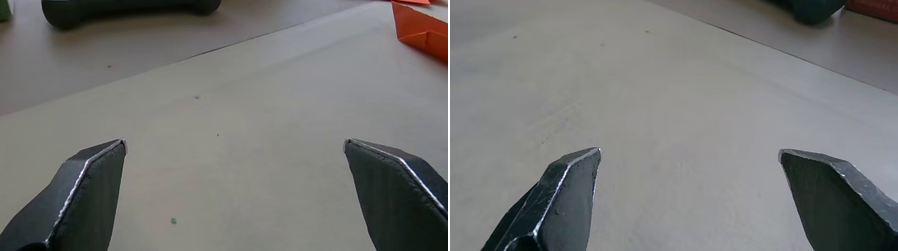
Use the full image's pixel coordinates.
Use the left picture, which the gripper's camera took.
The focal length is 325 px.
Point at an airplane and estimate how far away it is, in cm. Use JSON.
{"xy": [432, 37], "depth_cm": 33.8}
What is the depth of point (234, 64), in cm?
30.6
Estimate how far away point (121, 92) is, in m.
0.262
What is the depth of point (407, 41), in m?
0.358
